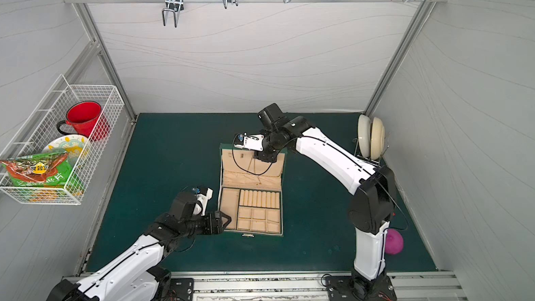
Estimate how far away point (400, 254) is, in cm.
78.7
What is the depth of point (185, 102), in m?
1.204
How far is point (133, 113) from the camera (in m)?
1.237
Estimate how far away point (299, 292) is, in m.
0.766
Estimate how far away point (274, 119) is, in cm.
68.6
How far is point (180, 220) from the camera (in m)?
0.653
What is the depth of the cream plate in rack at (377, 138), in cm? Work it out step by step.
Edges: (377, 117), (377, 158)
True span ≈ 16.3 cm
Span in pixels = 158 - 117 = 41 px
Focal length ≈ 250 px
Depth = focal length * true span / span in pixels = 250 * 16.3 / 41 = 99.4 cm
